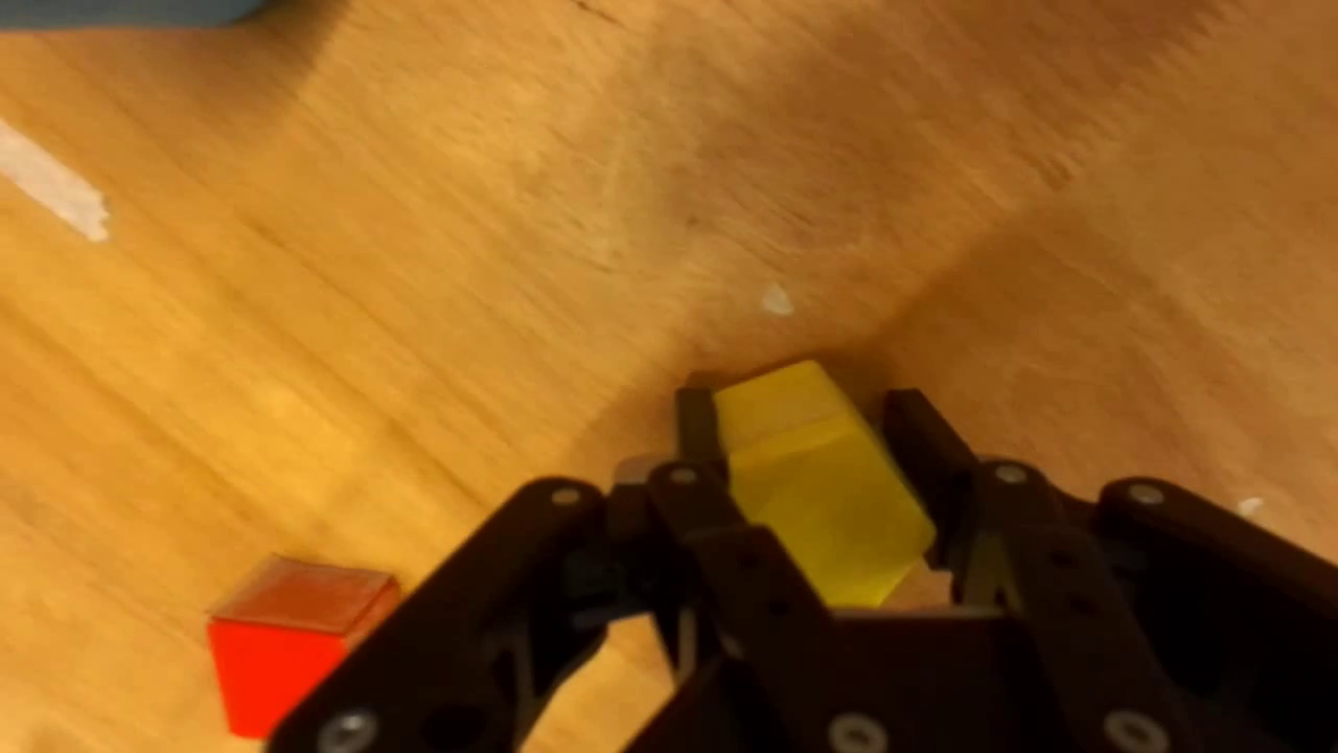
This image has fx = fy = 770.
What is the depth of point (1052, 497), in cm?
12.3
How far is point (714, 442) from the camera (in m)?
0.139
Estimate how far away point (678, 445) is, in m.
0.143
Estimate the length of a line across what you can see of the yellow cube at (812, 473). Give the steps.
True size ≈ 5.3 cm
Edges: (732, 385), (905, 575)
Apparent size = √((905 − 732)² + (575 − 385)²) = 257 px
